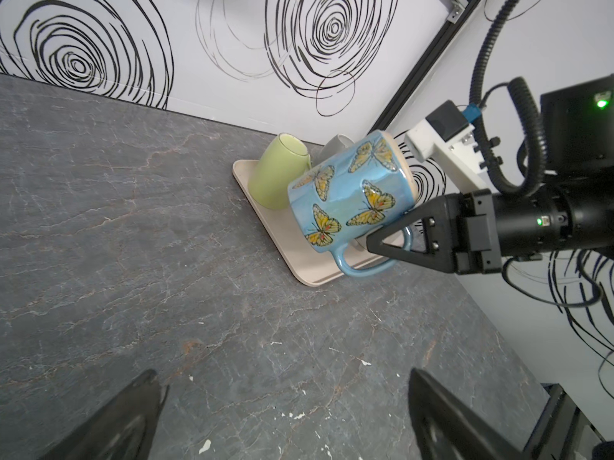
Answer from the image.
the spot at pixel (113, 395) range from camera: 20.3 centimetres
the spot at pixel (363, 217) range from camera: 26.3 centimetres
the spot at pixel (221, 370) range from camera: 25.9 centimetres
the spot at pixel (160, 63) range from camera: 47.1 centimetres
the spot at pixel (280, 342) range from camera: 31.3 centimetres
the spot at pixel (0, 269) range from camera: 21.1 centimetres
